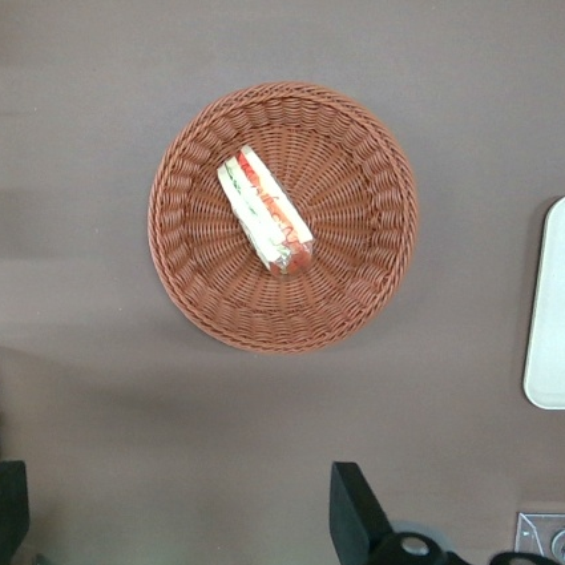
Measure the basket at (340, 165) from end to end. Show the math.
Physical size ≈ 29.1 cm
Opposite edges: (283, 83), (283, 352)
Size in the image = 352 - 83 = 269 px
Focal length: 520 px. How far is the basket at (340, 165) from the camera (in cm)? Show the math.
Distance from the camera = focal length × physical size / size in the image = 520 × 29.1 / 269 = 56.3 cm
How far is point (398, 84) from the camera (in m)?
0.58
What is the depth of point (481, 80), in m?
0.58
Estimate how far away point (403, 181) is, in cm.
54.7
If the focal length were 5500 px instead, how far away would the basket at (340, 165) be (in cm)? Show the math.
Distance from the camera = focal length × physical size / size in the image = 5500 × 29.1 / 269 = 595.0 cm
